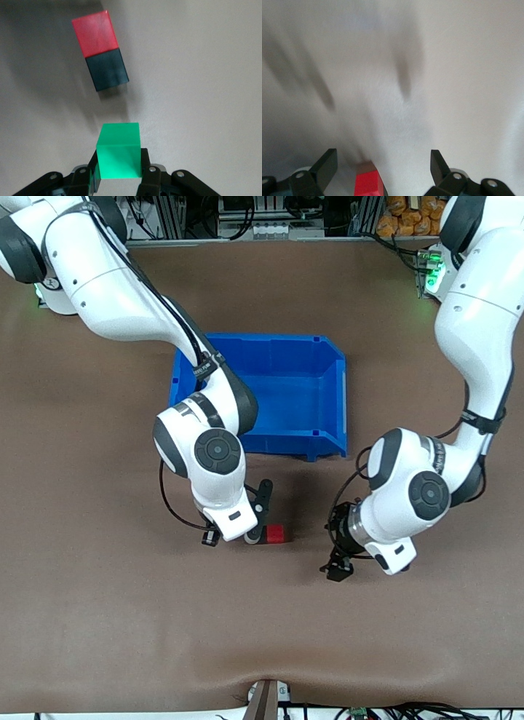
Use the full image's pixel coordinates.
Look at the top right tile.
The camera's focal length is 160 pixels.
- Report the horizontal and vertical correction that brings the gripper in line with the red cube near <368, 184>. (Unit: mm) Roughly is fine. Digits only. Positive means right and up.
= -26, -59
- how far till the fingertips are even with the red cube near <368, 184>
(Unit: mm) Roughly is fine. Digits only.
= 49
